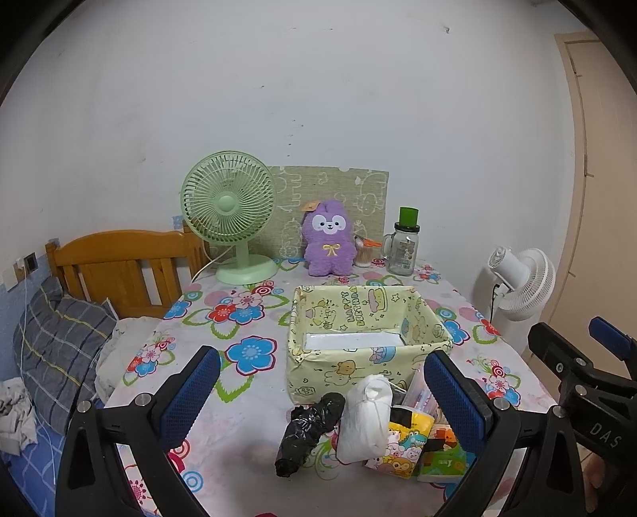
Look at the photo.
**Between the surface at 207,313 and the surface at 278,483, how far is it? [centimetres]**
37.4 centimetres.

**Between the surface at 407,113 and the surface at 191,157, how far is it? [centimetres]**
68.7 centimetres.

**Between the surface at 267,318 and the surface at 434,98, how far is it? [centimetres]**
82.7 centimetres.

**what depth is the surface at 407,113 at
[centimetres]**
60.6 centimetres.

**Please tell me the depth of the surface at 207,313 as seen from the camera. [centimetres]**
47.4 centimetres.

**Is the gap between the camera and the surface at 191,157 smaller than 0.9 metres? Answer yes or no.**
Yes.

